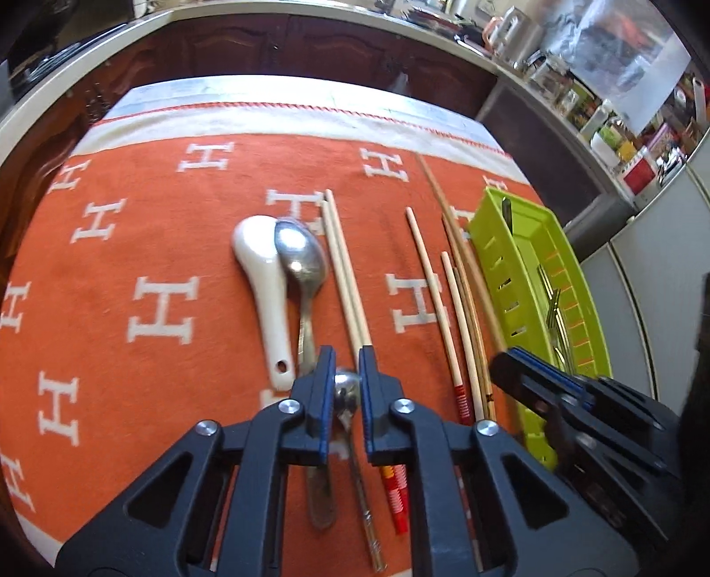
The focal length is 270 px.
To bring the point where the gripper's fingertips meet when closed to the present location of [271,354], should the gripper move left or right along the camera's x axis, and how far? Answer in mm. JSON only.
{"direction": "left", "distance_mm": 42}

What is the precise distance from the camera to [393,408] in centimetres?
7.7

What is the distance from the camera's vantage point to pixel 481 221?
0.740ft

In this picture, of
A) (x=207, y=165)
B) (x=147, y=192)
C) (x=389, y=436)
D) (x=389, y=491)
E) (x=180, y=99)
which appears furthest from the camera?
(x=180, y=99)

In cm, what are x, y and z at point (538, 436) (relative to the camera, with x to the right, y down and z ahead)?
(13.5, 11.2, 13.3)

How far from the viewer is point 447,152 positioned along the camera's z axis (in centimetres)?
31.8

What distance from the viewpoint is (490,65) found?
0.65m

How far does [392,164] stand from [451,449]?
0.26m

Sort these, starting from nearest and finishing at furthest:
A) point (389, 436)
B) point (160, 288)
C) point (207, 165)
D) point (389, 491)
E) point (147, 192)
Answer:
point (389, 436), point (389, 491), point (160, 288), point (147, 192), point (207, 165)

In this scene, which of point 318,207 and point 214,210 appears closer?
point 214,210

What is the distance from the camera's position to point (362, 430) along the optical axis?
13.9 cm

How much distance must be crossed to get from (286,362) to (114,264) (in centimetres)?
14.4

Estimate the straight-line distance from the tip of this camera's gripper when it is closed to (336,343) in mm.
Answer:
32

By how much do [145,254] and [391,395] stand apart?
180 millimetres

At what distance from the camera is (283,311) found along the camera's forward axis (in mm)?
154

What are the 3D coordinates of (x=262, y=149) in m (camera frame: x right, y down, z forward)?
(-0.081, -0.122, 0.229)

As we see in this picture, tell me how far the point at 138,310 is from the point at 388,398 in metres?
0.16

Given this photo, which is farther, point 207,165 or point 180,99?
point 180,99

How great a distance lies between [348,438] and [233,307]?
0.10 meters

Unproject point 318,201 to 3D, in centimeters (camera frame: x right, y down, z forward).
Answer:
(-2.4, -6.2, 21.3)

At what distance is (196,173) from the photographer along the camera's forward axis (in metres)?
0.20

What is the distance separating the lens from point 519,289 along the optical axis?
0.18 m

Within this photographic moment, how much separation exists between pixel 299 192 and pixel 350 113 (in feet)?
0.56

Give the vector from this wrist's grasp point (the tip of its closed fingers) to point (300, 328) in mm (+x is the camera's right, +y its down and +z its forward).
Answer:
(-27, -7, 21)

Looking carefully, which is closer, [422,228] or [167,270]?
[167,270]

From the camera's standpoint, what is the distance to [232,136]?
22.9 centimetres

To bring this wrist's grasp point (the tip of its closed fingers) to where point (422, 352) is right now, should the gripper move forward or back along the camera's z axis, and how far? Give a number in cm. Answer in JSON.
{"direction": "forward", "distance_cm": 4.2}
